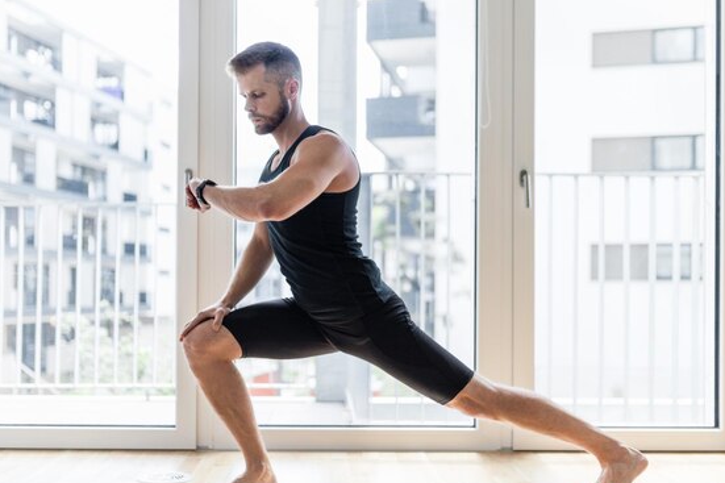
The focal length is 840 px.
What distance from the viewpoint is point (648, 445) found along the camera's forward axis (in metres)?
2.91

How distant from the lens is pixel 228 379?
2.27 m

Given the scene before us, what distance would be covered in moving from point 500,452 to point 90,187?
2.53 meters

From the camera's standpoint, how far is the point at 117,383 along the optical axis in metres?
4.28

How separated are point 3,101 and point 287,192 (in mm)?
2494

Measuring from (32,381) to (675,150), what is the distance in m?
3.43

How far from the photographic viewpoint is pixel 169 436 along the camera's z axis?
2.87 metres

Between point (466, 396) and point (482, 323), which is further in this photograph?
point (482, 323)

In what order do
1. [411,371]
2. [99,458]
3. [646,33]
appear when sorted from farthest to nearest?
[646,33] → [99,458] → [411,371]

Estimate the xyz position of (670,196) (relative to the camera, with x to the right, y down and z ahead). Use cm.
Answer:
(156, -23, 425)

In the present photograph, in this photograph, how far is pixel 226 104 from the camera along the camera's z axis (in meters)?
2.88

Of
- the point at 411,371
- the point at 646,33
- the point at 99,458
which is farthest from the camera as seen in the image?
the point at 646,33

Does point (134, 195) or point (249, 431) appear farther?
point (134, 195)

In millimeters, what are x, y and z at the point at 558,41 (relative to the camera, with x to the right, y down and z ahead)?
(997, -1017, 4259)

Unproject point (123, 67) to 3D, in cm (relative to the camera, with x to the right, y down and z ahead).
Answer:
(-118, -85, 413)

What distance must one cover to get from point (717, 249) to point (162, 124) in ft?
9.07

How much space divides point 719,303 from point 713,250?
190 millimetres

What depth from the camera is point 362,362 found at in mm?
3703

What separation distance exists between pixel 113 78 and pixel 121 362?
1.45 m

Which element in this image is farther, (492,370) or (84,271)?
(84,271)

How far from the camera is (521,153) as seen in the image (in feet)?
9.52

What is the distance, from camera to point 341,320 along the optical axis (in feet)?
7.20

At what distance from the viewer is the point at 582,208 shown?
4.23 meters
